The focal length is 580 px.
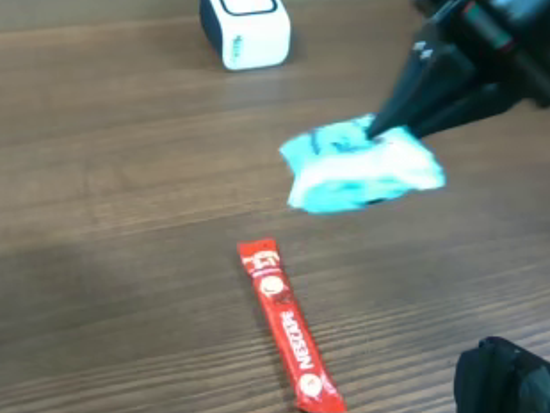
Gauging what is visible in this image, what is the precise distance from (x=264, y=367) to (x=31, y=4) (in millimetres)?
542

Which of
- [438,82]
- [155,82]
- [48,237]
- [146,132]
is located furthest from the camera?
[155,82]

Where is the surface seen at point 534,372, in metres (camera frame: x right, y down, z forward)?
(0.035, 0.023, 0.087)

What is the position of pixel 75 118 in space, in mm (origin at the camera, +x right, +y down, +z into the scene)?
(-213, -94, 590)

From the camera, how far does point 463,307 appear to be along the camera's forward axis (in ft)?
1.616

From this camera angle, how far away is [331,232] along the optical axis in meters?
0.528

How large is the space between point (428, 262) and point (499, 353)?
1.433 feet

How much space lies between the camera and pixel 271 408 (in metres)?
0.403

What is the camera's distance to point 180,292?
456mm

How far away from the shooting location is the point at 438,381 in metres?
0.439

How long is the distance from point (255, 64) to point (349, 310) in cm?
35.3

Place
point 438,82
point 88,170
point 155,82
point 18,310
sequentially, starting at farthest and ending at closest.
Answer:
point 155,82
point 88,170
point 18,310
point 438,82

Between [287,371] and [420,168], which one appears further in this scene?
[287,371]

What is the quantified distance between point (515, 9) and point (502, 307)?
0.883 ft

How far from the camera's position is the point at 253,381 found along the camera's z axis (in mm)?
414

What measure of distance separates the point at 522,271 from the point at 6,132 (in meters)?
0.502

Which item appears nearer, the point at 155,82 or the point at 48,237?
the point at 48,237

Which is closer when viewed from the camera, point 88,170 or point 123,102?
point 88,170

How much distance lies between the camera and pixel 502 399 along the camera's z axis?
0.095 metres

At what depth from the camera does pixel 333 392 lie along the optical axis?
1.352ft

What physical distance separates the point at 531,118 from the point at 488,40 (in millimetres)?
438

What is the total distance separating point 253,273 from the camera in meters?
0.473

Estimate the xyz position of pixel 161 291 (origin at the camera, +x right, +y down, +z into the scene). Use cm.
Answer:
(-9.1, 6.6, 45.4)
